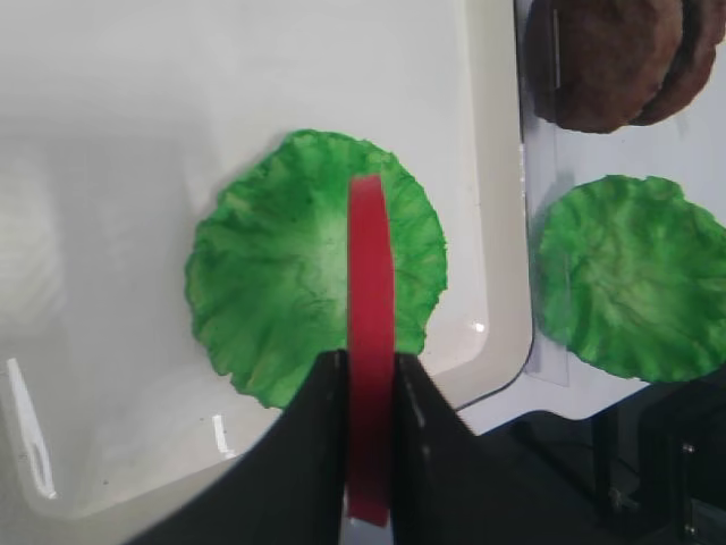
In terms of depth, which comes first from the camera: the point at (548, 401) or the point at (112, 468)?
point at (112, 468)
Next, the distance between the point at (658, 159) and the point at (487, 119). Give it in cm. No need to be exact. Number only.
17
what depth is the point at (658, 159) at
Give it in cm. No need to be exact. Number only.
39
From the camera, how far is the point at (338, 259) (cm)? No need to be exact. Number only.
24
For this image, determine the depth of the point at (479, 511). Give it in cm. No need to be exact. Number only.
6
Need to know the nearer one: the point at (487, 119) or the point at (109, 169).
point at (109, 169)
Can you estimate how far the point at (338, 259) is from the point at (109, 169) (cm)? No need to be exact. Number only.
9
